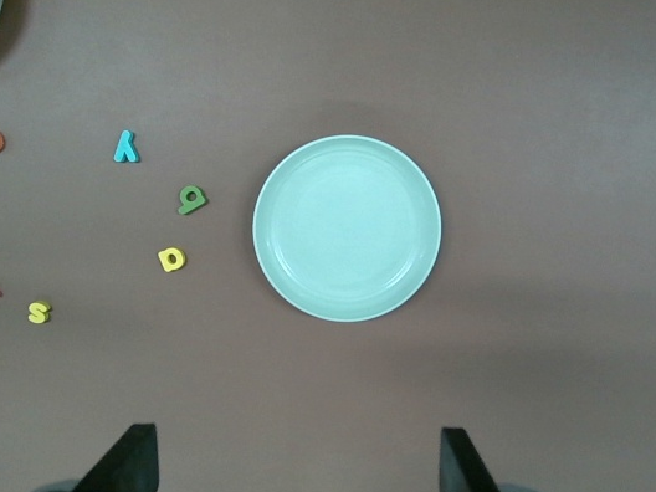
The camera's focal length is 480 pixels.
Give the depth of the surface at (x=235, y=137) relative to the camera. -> 52.1 centimetres.
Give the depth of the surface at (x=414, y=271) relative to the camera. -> 52.7 centimetres.
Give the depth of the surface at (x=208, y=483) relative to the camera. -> 58.9 centimetres.
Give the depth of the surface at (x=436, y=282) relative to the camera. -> 54.2 centimetres.
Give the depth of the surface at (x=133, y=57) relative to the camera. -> 51.0 centimetres.
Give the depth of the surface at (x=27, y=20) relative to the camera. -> 50.6 centimetres.
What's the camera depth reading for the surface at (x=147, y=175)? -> 53.0 centimetres.
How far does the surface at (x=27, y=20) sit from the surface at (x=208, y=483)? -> 56.0 centimetres.
